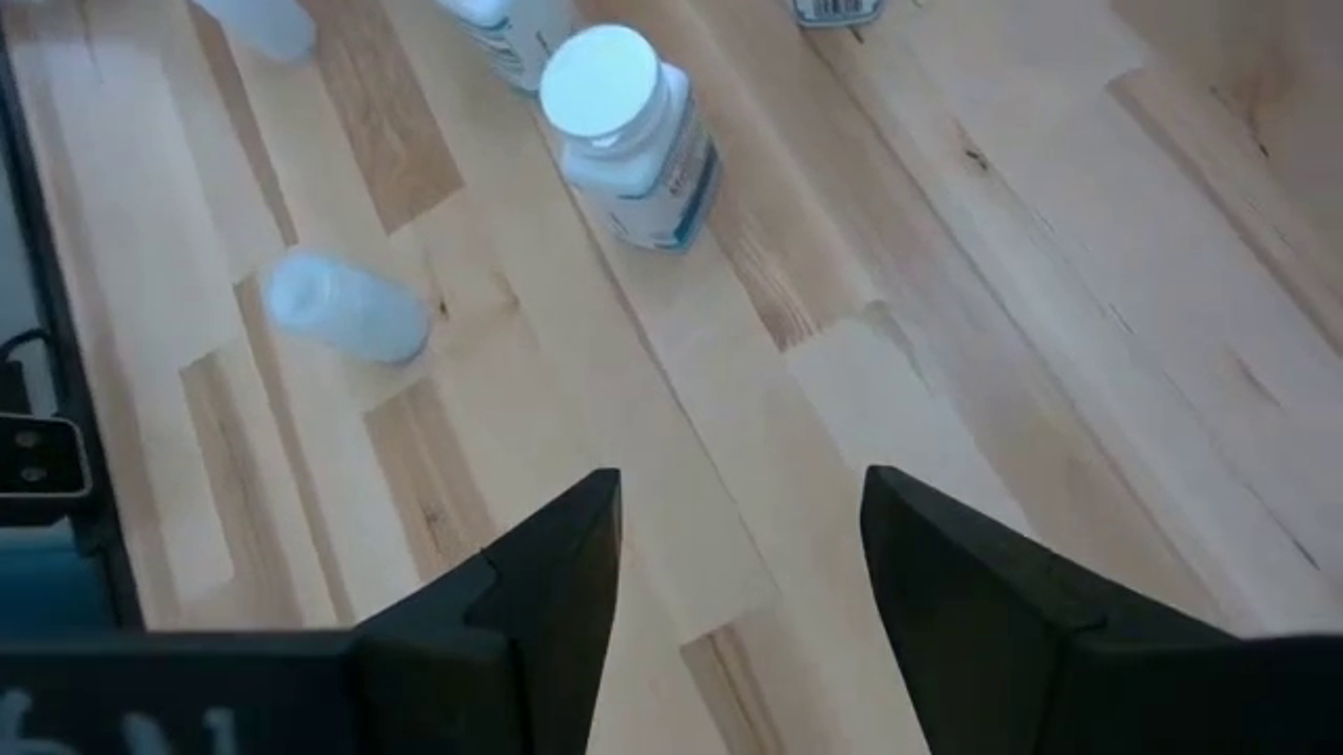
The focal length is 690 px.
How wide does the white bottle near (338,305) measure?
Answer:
Side to side, the width of the white bottle near (338,305) is about 1.3 inches.
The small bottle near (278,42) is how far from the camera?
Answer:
The estimated depth of the small bottle near (278,42) from the camera is 13.9 inches.
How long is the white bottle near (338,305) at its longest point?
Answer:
A ruler laid along the white bottle near (338,305) would read about 2.6 inches.
